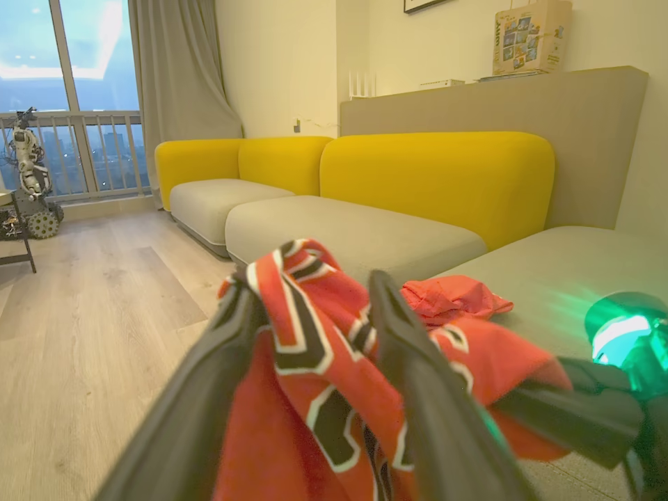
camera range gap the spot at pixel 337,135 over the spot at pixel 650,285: 5.3 ft.
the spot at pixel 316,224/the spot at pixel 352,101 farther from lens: The spot at pixel 352,101.
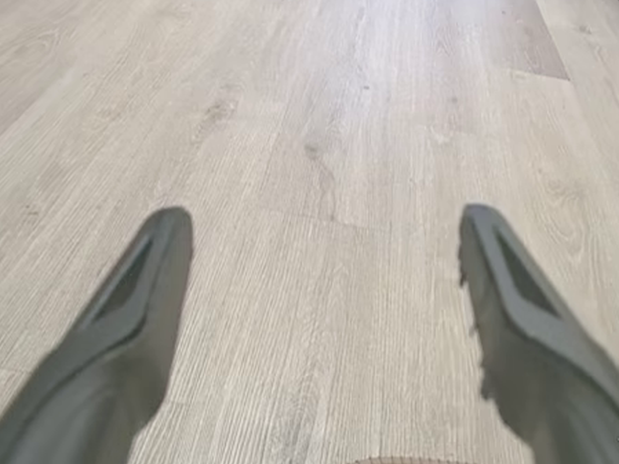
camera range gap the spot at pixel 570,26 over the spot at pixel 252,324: 2.8 ft.
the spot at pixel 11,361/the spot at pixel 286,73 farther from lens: The spot at pixel 286,73.
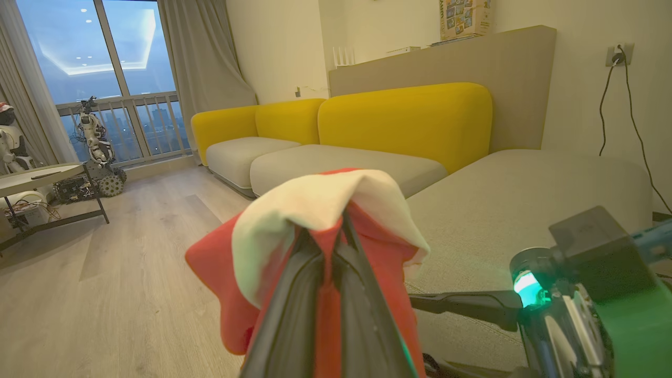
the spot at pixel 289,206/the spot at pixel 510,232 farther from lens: The spot at pixel 510,232.
